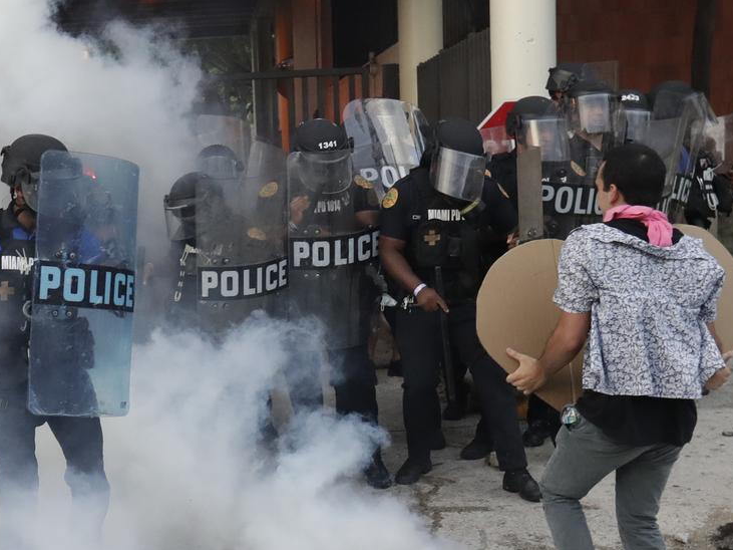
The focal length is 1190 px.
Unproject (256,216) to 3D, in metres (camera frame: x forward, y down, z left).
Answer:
(5.21, -0.26, 0.48)

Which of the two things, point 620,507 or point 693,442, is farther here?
point 693,442

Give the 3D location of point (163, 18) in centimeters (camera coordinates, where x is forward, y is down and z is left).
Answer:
(1789, -386, 305)

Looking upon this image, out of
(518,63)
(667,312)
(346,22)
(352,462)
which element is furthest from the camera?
(346,22)

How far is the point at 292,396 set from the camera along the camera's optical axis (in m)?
5.41

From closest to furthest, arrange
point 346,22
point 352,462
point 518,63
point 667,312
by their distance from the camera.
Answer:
1. point 667,312
2. point 352,462
3. point 518,63
4. point 346,22

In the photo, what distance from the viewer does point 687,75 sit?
56.1 feet

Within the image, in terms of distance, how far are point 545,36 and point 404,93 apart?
11.1ft

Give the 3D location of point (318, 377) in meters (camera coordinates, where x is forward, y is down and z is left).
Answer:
(5.48, 0.47, 0.22)

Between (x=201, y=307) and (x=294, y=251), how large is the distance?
527 mm

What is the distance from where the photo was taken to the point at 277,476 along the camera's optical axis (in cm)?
487

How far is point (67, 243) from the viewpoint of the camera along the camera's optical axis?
4.04 meters

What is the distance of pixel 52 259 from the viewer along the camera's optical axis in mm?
4016

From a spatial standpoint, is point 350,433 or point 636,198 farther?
point 350,433

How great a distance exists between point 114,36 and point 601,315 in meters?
5.24

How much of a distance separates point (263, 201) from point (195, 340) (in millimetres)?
681

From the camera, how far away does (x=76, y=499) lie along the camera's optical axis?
14.0ft

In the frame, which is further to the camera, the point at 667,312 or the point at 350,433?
the point at 350,433

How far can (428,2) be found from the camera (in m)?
10.9

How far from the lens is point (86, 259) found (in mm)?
4082

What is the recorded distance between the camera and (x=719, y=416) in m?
6.55

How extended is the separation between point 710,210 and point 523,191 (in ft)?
7.51

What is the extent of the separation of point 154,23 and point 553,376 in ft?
48.7
